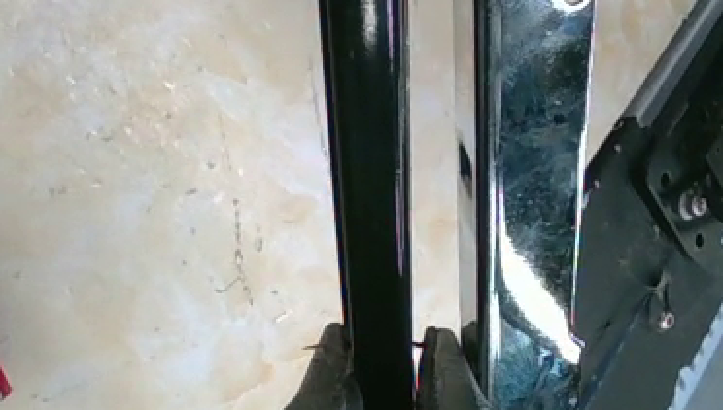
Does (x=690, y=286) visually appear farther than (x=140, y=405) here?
Yes

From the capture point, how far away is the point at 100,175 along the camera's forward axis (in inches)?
8.84

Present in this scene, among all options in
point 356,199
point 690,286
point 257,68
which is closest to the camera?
point 356,199

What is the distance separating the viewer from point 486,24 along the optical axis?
4.18 inches

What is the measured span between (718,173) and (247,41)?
23.5 centimetres

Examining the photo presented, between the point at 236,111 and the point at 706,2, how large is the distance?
0.827 ft

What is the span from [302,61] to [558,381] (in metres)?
0.15

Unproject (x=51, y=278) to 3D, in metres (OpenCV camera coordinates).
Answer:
(-0.080, 0.019, 0.219)

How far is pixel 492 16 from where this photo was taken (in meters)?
0.11

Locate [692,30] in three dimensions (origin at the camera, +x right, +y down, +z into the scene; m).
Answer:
(0.152, -0.080, 0.382)

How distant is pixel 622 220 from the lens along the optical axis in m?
0.36

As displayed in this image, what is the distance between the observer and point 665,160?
1.187 feet

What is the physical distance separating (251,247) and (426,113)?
0.272 feet

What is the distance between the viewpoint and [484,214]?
0.396 feet

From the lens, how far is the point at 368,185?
0.10m

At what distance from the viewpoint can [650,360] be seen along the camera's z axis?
1.222 feet

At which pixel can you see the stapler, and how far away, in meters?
(358, 67), 0.091 meters
